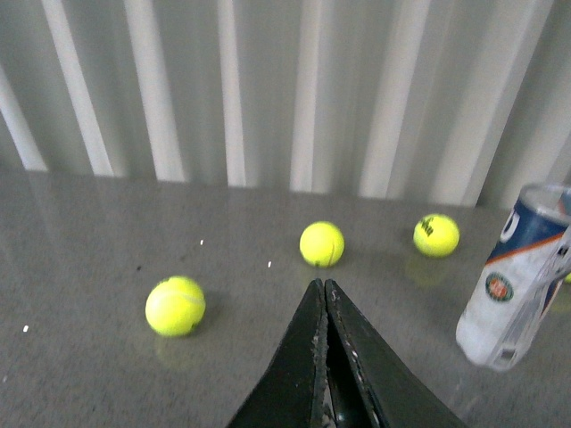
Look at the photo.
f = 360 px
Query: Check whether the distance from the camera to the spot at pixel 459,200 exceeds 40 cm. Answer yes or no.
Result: yes
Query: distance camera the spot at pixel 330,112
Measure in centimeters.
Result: roughly 66.4 cm
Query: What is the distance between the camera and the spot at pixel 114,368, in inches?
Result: roughly 15.1 in
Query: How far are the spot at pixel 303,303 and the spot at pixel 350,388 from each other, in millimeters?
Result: roughly 23 mm
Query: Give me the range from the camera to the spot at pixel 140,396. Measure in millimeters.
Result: roughly 359 mm
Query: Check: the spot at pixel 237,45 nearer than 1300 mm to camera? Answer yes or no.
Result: yes
